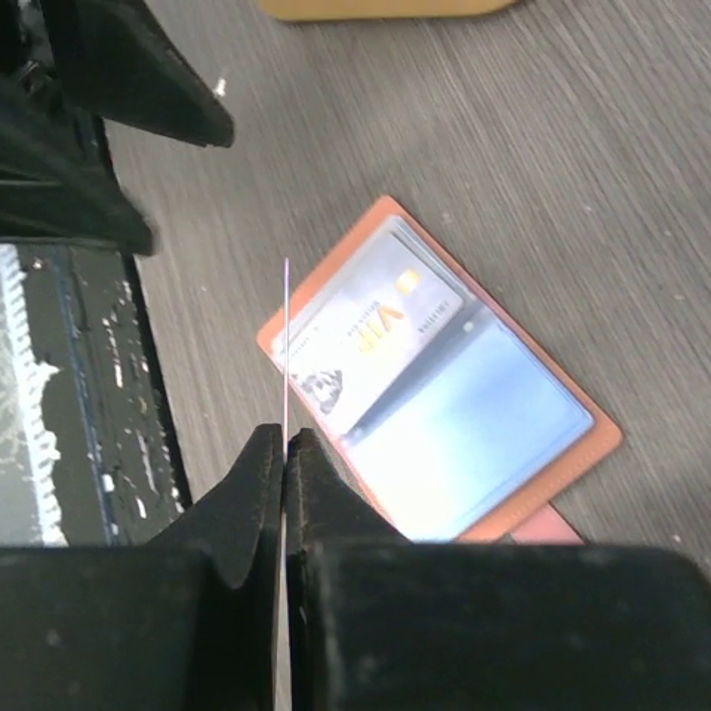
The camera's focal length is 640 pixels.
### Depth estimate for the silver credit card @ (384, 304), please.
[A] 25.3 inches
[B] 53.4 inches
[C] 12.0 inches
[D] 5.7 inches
C

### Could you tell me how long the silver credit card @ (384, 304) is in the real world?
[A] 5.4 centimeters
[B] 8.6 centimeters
B

